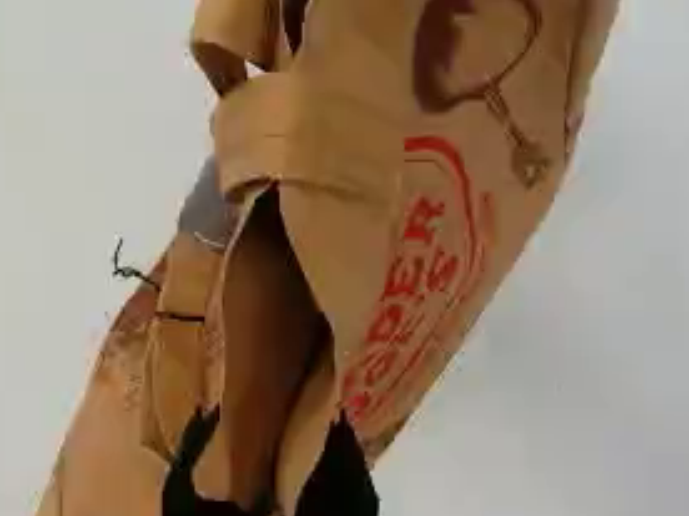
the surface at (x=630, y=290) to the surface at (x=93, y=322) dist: 52.7 cm
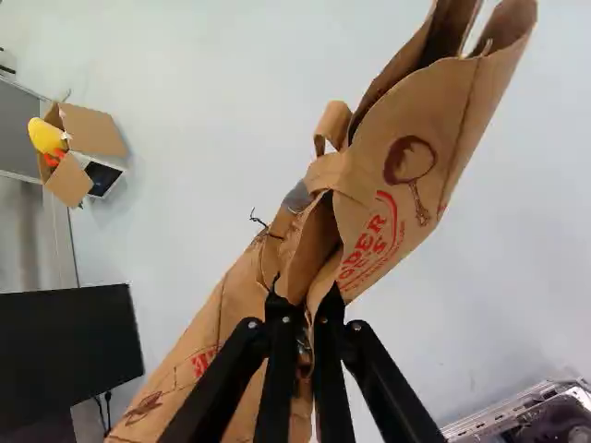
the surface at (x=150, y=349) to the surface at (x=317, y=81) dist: 140.8 cm
